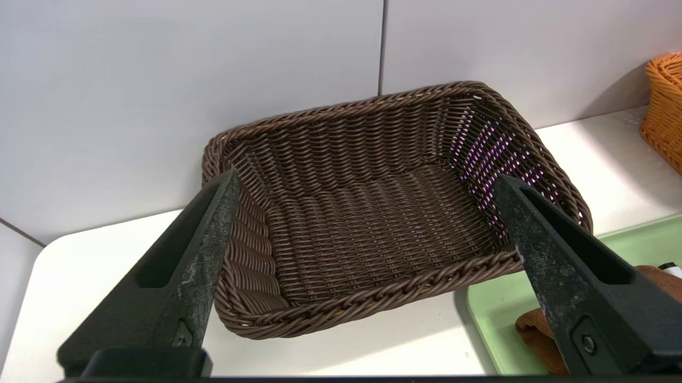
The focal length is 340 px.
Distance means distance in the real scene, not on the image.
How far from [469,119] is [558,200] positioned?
127 mm

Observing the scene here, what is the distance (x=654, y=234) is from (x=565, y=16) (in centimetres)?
24.4

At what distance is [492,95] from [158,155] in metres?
0.336

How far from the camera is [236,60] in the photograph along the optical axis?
27.8 centimetres

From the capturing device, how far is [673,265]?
0.330 metres

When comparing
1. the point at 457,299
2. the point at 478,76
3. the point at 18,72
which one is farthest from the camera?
the point at 478,76

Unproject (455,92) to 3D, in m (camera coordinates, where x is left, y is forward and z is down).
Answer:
(-0.116, 0.346, -0.103)

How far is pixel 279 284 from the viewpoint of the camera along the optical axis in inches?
12.97

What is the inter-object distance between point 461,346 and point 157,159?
337 mm

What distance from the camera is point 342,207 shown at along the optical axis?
38.2 cm

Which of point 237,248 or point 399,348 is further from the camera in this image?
point 399,348

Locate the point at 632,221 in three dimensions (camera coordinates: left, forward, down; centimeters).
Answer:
(-31.8, 37.1, 3.0)

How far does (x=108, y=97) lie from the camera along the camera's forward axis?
275 mm

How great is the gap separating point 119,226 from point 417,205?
0.341 m

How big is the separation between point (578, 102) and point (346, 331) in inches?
15.81

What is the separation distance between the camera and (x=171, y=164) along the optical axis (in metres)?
0.347

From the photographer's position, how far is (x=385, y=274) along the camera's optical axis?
1.103ft

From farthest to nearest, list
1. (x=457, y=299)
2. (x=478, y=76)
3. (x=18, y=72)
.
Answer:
(x=478, y=76) → (x=457, y=299) → (x=18, y=72)

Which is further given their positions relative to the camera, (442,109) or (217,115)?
(442,109)

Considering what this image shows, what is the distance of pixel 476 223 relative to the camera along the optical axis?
364mm

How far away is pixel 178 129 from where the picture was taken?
0.317m

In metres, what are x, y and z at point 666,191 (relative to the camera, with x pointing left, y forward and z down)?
(-0.376, 0.392, -0.003)
